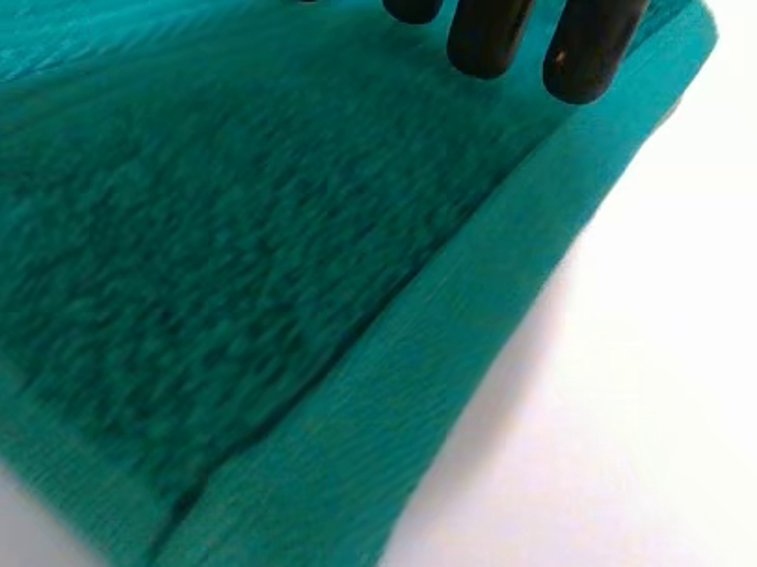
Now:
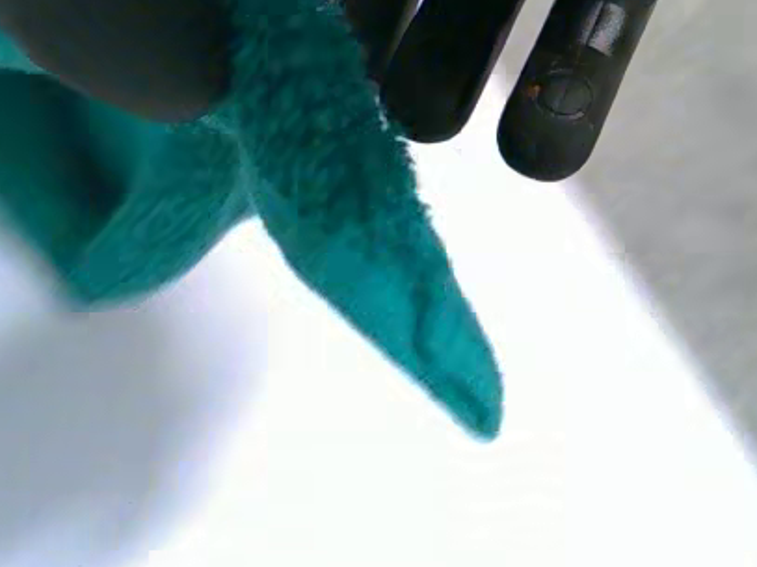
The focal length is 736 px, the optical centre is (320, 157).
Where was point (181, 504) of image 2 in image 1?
out of view
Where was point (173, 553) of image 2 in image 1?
out of view
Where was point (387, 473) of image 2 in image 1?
out of view
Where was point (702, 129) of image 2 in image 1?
out of view
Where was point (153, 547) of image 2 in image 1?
out of view
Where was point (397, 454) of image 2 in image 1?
out of view
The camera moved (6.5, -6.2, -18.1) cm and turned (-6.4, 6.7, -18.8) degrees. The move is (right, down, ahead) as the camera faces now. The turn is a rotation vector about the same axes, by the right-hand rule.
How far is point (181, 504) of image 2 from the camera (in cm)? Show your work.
Same point in image 1: out of view, so can't triangulate
Depth by eye ≈ 27.2 cm
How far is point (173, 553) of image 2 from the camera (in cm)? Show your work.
Same point in image 1: out of view, so can't triangulate
Depth by eye ≈ 26.1 cm
